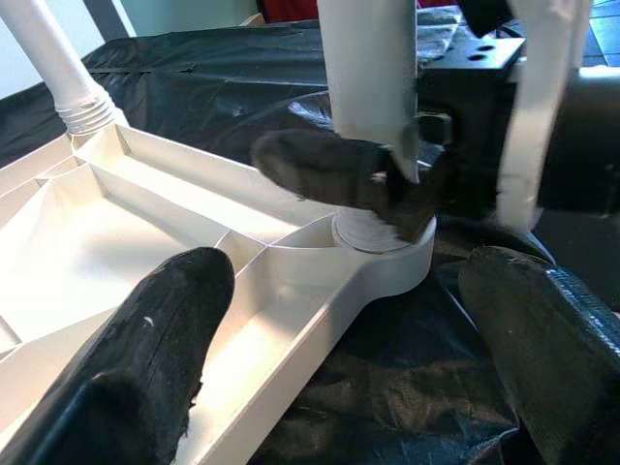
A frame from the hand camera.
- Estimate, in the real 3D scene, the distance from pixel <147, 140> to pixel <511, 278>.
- about 30.8 centimeters
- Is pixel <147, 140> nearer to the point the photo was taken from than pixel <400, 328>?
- no
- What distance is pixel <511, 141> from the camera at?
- about 11.6 centimeters
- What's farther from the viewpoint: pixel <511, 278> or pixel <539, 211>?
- pixel <539, 211>
